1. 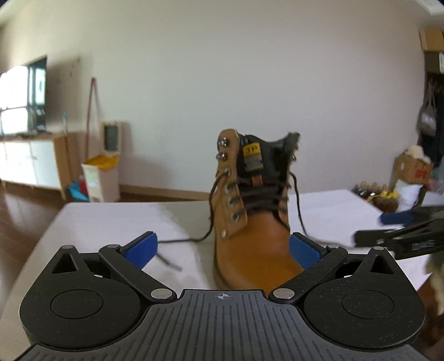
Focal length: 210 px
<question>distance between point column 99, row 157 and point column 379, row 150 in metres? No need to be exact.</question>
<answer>Approximately 2.6 m.</answer>
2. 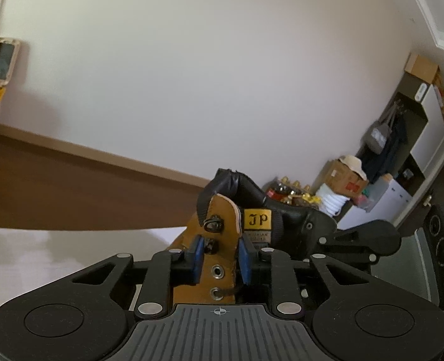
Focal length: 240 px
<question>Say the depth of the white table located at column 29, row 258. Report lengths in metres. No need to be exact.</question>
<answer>Approximately 0.2 m.</answer>
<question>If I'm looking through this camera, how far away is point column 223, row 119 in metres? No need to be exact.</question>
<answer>Approximately 1.6 m.</answer>
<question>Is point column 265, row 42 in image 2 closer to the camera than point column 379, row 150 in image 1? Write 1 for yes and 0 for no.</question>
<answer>1</answer>
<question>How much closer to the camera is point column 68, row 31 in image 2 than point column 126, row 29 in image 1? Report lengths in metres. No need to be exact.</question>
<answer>0.3 m.</answer>
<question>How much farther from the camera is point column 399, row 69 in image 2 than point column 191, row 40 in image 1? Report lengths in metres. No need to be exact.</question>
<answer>0.4 m.</answer>
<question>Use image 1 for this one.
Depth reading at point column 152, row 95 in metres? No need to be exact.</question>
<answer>Approximately 1.5 m.</answer>
